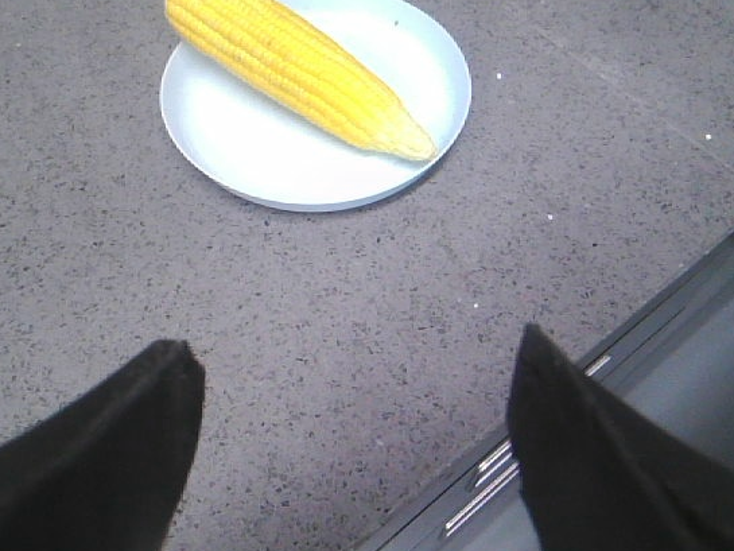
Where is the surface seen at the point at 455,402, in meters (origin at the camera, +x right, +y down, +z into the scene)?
(0.041, 0.058, 0.309)

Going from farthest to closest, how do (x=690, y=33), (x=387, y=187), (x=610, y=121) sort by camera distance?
(x=690, y=33) → (x=610, y=121) → (x=387, y=187)

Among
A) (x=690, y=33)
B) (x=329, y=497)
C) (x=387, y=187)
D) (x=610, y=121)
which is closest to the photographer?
(x=329, y=497)

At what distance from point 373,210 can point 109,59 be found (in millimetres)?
209

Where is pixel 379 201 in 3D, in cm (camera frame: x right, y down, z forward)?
(0.7, -4.1, 36.7)

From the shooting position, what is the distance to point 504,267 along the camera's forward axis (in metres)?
0.346

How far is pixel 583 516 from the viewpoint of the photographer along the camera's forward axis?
9.2 centimetres

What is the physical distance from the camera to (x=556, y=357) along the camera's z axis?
0.105 meters

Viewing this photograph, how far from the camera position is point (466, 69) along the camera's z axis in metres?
0.391

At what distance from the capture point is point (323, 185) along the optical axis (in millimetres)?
366

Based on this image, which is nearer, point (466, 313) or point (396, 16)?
point (466, 313)

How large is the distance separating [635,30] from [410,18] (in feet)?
0.502

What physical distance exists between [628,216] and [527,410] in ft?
0.930

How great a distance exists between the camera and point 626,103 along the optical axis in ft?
1.337

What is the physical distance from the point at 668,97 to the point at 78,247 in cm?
35.9

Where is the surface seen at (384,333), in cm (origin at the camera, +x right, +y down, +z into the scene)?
(0.9, 2.8, 32.6)

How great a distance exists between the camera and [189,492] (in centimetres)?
28.7

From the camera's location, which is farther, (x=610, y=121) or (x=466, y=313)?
(x=610, y=121)

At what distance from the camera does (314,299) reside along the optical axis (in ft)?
1.099

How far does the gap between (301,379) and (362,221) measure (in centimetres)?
9.5

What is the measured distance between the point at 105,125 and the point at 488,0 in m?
0.271

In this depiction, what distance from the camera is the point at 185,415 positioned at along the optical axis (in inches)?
4.32
